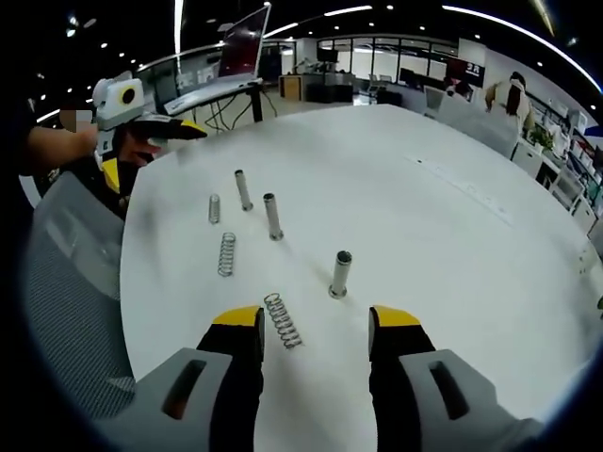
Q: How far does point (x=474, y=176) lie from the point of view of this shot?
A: The camera is 35.5 cm from point (x=474, y=176).
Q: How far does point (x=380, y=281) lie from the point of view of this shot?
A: The camera is 18.5 cm from point (x=380, y=281).
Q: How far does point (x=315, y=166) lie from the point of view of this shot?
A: The camera is 35.6 cm from point (x=315, y=166).
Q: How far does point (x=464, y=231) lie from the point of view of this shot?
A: The camera is 22.9 cm from point (x=464, y=231).
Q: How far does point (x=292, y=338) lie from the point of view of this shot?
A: The camera is 14.7 cm from point (x=292, y=338).
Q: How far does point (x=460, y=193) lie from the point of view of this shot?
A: The camera is 29.9 cm from point (x=460, y=193).
